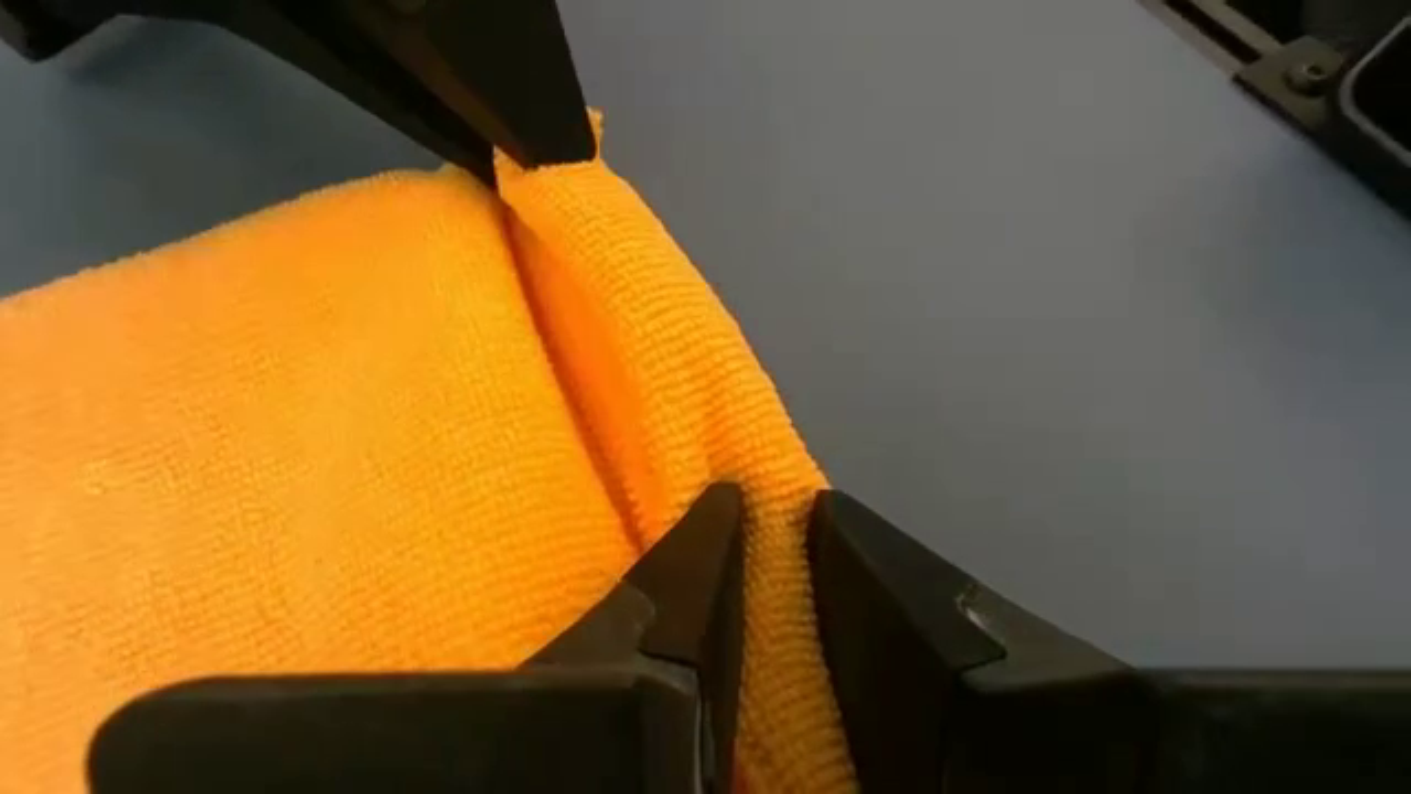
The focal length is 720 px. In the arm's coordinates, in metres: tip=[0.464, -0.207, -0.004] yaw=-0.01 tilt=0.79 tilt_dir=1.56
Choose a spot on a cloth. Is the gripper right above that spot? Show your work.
Cloth: at (375, 411)
Spot straight below the gripper: (777, 527)
Gap right in the image ~ -0.069 m
Gap up in the image ~ 0.022 m
Image right, in the arm's axes = (cos(yaw), sin(yaw)) = (cos(-0.01), sin(-0.01)) = (1.000, -0.010)
Image up, in the arm's axes = (-sin(yaw), cos(yaw)) = (0.010, 1.000)
Move = gap right * image right + gap up * image up = -0.069 * (1.000, -0.010) + 0.022 * (0.010, 1.000) = (-0.069, 0.023) m
Target = tip + move = (0.464, -0.207) + (-0.069, 0.023) = (0.395, -0.184) m
Distance to move = sqrt((-0.069)**2 + 0.023**2) = 0.073 m
Lined up (within 0.02 m)? 0.073 >= 0.02, so no
